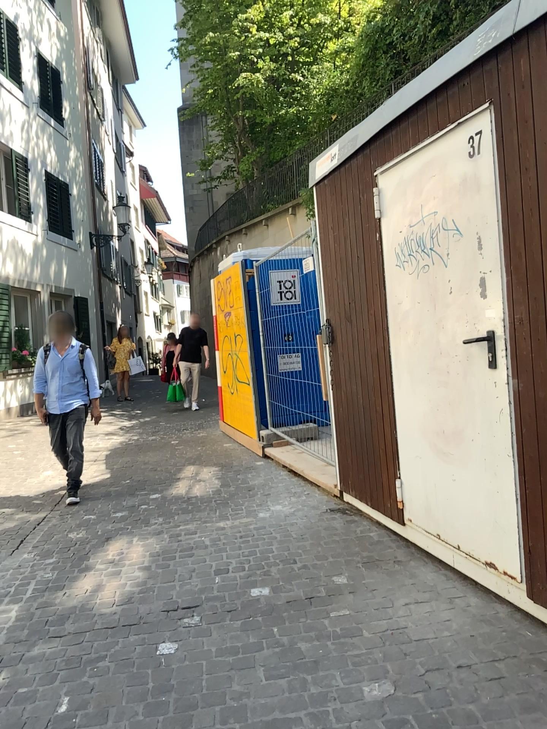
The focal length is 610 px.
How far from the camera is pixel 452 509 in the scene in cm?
303

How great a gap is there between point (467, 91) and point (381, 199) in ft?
2.94

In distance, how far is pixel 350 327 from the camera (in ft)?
12.7

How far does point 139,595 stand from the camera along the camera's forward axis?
10.5 ft

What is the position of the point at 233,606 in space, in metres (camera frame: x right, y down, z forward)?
(-0.20, 1.19, 2.97)

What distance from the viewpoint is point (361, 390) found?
3.83 metres

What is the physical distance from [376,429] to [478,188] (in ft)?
5.58

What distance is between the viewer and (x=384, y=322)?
11.7ft

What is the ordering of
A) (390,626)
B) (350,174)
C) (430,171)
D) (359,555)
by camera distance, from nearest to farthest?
(390,626) → (430,171) → (359,555) → (350,174)

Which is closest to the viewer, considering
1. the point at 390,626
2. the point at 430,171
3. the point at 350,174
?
the point at 390,626

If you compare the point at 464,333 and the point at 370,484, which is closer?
the point at 464,333

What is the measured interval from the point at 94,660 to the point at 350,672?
3.59 ft

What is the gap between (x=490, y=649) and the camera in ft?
7.89

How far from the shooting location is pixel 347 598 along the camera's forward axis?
2.97 meters

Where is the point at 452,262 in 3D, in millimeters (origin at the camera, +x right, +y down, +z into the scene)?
(818, -461, 2803)

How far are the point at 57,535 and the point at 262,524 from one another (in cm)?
148

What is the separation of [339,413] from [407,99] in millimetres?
1942

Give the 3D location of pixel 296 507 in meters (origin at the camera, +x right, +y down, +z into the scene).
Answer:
(0.16, 1.07, 4.53)

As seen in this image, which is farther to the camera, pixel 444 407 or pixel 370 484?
pixel 370 484

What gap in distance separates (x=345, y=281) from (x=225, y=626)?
85.3 inches

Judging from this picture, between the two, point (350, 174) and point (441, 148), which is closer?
point (441, 148)

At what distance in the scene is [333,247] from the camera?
4113mm

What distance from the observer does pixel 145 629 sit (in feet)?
9.29
